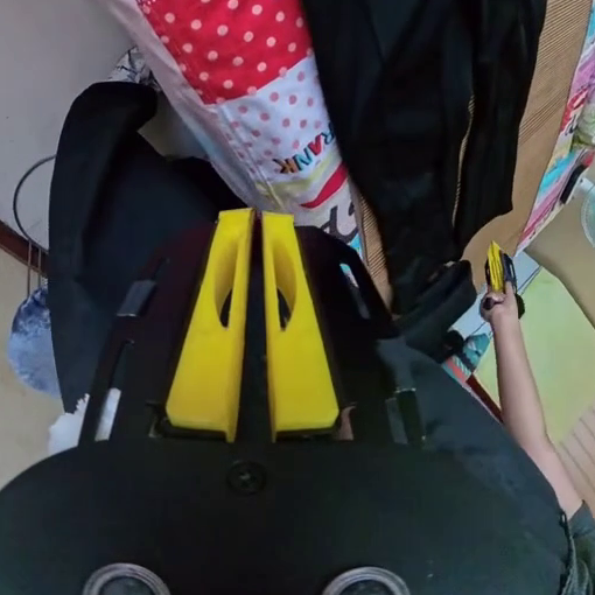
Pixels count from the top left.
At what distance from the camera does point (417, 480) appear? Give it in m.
0.056 meters

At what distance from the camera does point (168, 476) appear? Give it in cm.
5.3 centimeters

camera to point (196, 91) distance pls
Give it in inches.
11.1 inches

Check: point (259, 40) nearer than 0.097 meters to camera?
No

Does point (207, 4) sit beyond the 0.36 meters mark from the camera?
No

